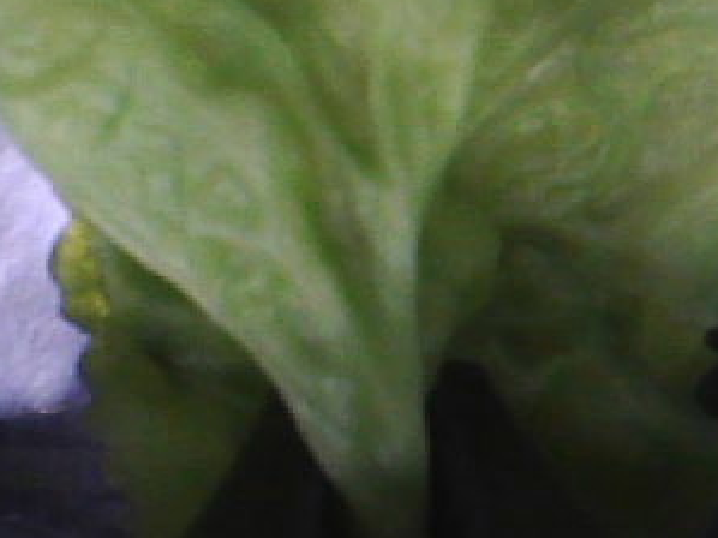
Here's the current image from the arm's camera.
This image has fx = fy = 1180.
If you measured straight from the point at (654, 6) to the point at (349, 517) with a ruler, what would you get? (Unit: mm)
52
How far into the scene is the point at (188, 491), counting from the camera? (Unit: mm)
116
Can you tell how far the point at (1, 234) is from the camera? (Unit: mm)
133
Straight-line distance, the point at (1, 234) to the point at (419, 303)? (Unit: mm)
54
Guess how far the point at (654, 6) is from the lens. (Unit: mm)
106
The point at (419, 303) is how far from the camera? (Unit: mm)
104
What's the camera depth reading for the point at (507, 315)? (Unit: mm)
115
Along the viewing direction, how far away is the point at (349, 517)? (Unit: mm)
99
